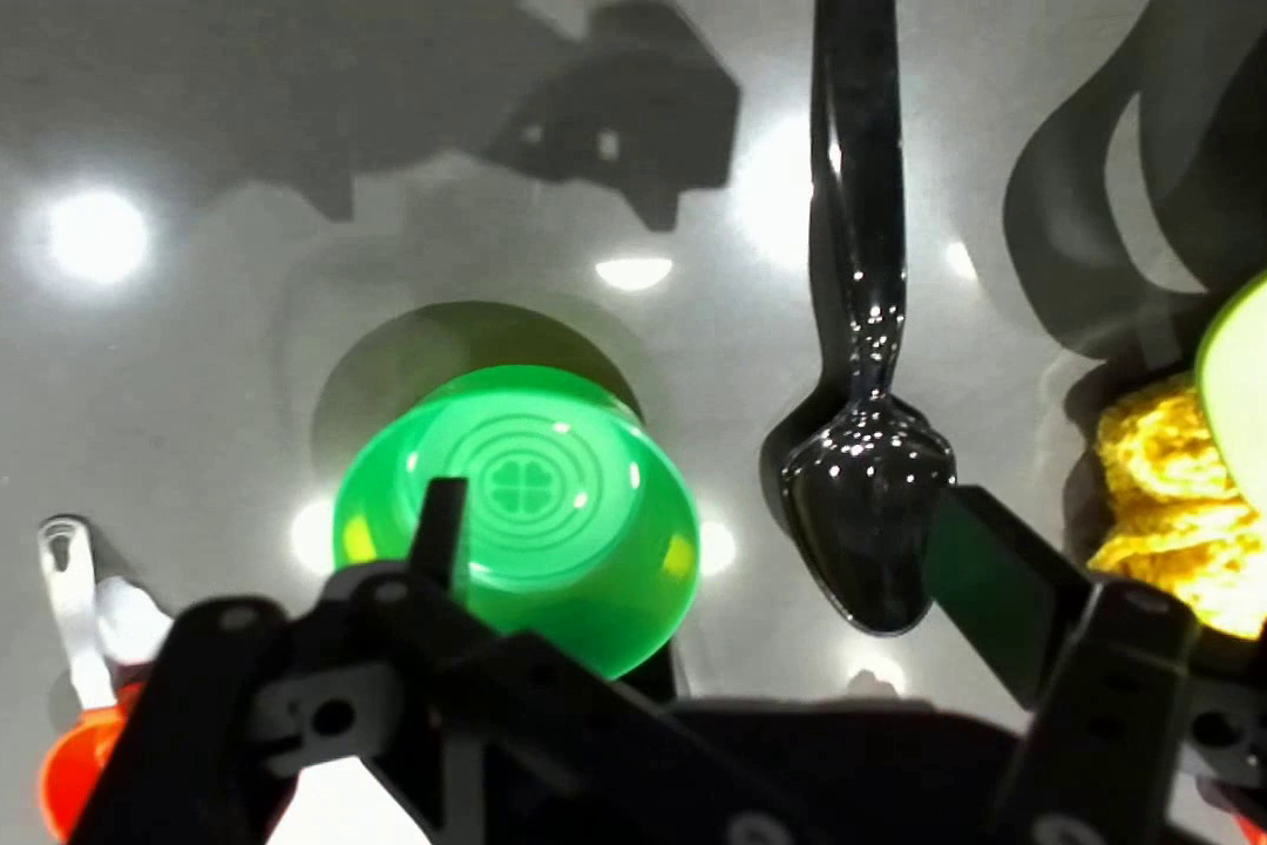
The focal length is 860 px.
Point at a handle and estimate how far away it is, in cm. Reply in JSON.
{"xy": [855, 62], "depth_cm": 24.1}
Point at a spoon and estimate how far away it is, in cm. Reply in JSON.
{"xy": [871, 467], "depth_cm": 27.6}
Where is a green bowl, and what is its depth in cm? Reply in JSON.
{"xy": [578, 543], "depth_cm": 31.7}
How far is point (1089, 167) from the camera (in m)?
0.256
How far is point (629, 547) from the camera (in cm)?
31.1
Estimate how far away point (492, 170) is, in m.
0.263
